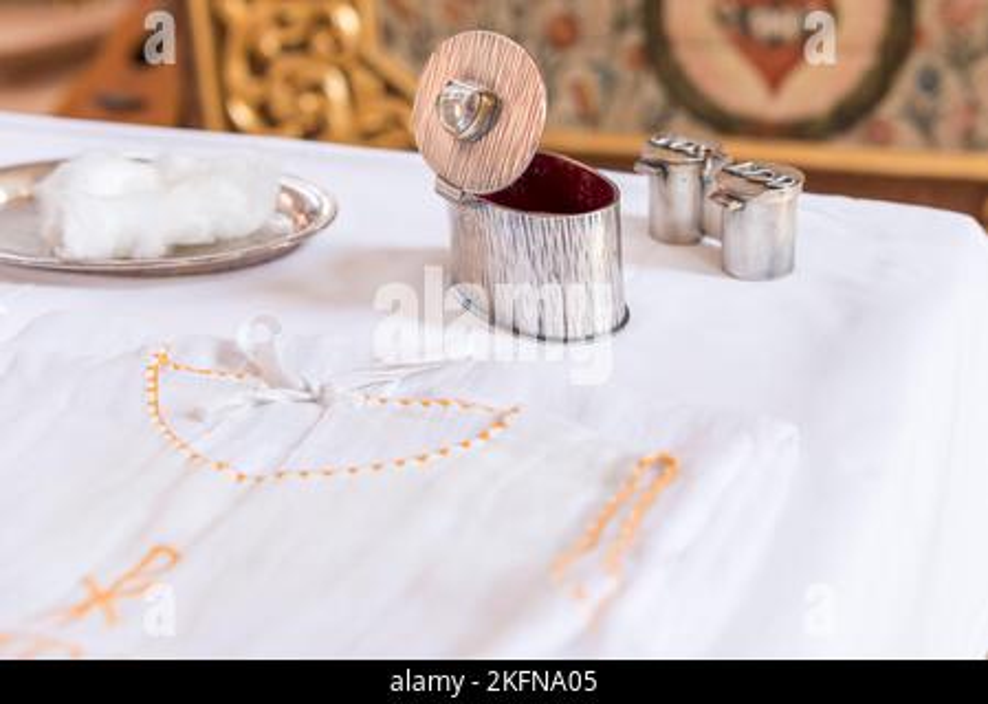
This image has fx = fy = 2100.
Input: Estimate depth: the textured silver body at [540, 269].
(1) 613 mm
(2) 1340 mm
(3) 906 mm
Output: 3
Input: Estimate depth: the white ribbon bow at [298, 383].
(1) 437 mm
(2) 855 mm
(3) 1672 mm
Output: 2
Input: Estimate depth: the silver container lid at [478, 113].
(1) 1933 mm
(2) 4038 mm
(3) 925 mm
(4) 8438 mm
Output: 3
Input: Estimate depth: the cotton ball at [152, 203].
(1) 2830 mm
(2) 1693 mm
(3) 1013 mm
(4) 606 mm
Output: 3
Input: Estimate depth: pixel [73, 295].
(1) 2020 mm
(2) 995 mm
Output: 2
